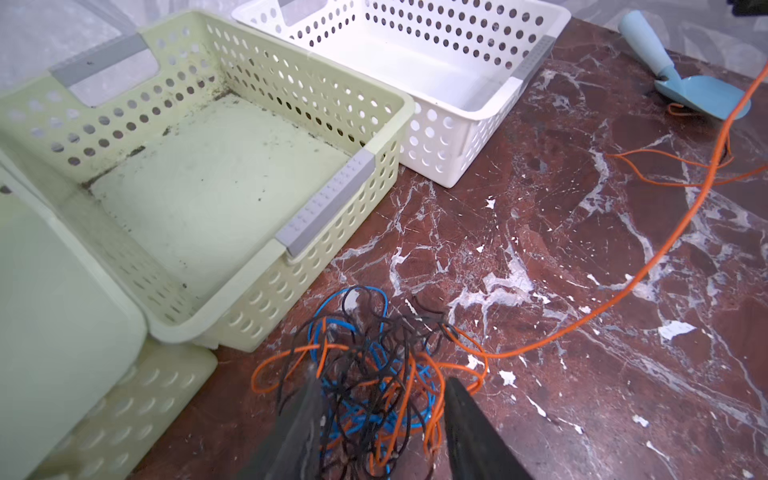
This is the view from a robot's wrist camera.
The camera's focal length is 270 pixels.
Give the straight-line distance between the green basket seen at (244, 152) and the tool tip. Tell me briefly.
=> The green basket seen at (244, 152) is 287 millimeters away.
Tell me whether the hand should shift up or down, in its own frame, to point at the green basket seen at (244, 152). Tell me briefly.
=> Shift up.
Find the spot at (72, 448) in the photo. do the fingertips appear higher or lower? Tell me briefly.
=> The fingertips are higher in the photo.
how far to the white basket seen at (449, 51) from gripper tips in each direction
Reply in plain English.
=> To get to the white basket seen at (449, 51): 91 millimeters right, 136 millimeters up and 372 millimeters forward.
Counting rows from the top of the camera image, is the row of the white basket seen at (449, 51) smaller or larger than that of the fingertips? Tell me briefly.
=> The row number is smaller for the white basket seen at (449, 51).
